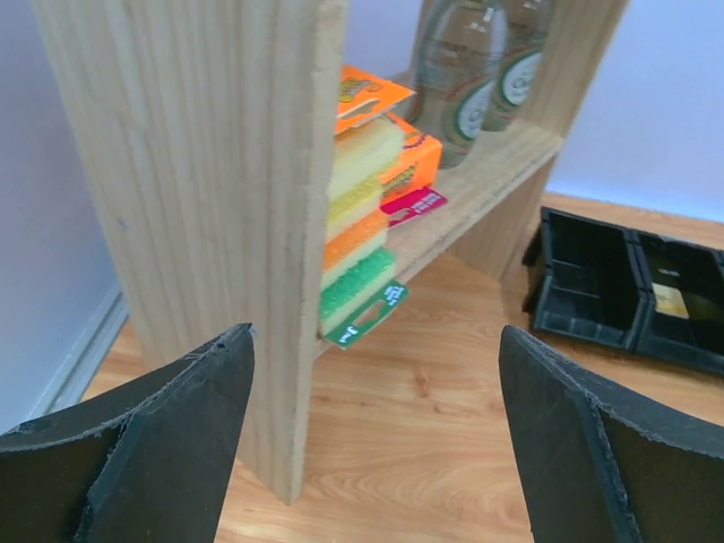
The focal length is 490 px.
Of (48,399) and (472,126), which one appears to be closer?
(472,126)

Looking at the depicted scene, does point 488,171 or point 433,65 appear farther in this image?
point 488,171

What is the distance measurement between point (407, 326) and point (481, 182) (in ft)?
0.706

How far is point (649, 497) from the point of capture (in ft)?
0.213

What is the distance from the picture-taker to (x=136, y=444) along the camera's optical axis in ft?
0.252

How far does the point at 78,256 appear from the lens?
0.518m

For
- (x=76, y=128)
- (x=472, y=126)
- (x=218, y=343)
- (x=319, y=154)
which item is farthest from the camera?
(x=472, y=126)

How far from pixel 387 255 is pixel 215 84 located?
147 millimetres

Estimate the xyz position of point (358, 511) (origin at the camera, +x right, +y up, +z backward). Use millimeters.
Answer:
(-3, -206, -416)

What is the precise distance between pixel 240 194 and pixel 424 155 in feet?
0.574

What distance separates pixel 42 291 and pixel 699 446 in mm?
533

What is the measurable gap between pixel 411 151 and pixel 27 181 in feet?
1.085

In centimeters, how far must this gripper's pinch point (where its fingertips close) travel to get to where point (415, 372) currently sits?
39.2

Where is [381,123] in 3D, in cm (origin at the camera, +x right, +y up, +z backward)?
(1.0, 7.5, -24.9)

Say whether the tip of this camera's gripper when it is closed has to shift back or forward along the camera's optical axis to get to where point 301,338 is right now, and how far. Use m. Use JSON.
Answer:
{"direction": "forward", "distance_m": 0.106}

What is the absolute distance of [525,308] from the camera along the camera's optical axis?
605mm

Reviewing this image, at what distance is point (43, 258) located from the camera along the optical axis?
1.522 feet

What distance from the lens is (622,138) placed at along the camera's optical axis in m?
0.764

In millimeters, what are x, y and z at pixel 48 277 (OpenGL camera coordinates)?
(-300, -6, -476)

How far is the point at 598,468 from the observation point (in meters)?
0.079

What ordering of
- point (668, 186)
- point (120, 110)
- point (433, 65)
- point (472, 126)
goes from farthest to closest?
point (668, 186) > point (472, 126) > point (433, 65) > point (120, 110)

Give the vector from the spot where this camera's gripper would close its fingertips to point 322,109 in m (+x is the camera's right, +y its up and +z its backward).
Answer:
(-0.017, 0.075, -0.020)

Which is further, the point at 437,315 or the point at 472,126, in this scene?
the point at 437,315

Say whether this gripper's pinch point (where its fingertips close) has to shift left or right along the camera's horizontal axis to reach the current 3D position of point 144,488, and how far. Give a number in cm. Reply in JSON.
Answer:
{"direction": "left", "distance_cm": 4.0}

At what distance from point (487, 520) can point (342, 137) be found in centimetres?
36.3

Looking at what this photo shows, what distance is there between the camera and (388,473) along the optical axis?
44.4 cm

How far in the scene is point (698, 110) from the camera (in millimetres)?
716
